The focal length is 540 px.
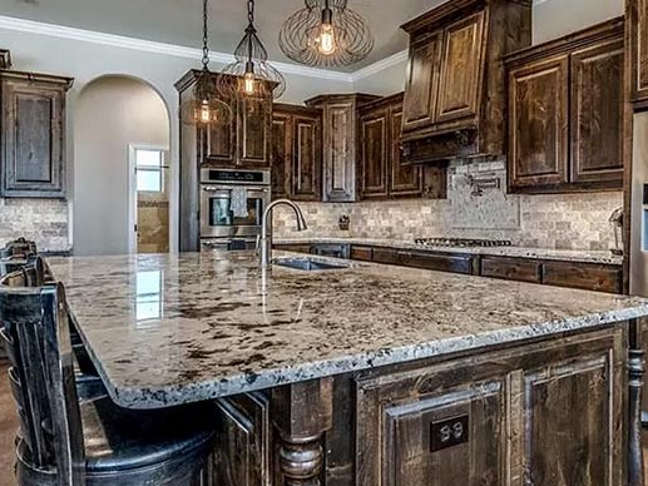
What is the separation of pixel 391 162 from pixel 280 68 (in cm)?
185

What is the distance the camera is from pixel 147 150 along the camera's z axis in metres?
7.96

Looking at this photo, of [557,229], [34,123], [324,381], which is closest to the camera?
[324,381]

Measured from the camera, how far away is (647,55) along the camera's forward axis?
2866mm

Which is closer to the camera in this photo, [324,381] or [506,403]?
[324,381]

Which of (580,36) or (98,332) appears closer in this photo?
(98,332)

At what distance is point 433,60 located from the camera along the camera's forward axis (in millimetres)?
4554

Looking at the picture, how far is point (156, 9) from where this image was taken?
15.2ft

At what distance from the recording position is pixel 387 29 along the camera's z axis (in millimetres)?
5071

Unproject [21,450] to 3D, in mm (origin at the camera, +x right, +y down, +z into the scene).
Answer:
(-694, 475, 1307)

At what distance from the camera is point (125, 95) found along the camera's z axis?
25.5 feet

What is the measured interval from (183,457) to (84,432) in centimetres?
25

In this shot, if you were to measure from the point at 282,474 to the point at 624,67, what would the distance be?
302cm

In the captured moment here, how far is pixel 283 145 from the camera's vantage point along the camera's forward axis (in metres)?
5.96

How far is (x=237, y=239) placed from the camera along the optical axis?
18.0ft

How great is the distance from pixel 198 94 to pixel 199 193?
6.21 feet

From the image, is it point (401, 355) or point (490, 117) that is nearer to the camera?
point (401, 355)

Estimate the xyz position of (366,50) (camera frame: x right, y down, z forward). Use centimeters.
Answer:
(24, -107, 294)

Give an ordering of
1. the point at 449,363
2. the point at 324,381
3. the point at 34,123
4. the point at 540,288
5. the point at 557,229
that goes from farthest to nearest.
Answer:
the point at 34,123 → the point at 557,229 → the point at 540,288 → the point at 449,363 → the point at 324,381

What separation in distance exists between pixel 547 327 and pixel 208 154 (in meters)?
4.48

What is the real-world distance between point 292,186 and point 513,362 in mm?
4833

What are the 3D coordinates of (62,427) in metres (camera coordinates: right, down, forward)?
(-0.51, 0.36, 1.11)

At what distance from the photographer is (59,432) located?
43.8 inches
